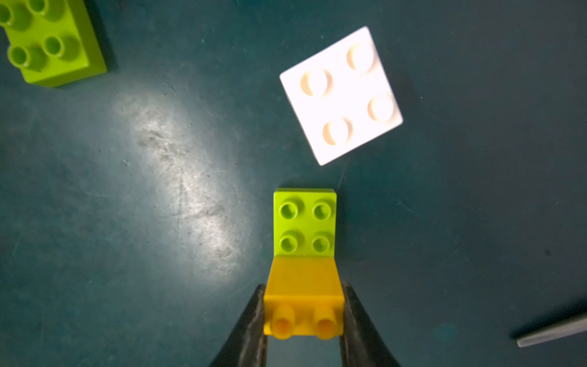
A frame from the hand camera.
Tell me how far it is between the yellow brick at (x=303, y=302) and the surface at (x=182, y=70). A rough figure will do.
12 cm

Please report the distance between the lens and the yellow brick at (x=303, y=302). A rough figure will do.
8 cm

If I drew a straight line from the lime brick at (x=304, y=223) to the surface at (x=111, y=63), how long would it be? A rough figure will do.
12 cm

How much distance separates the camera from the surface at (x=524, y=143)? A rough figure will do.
11 cm

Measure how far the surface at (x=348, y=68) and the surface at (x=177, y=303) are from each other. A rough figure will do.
15 cm

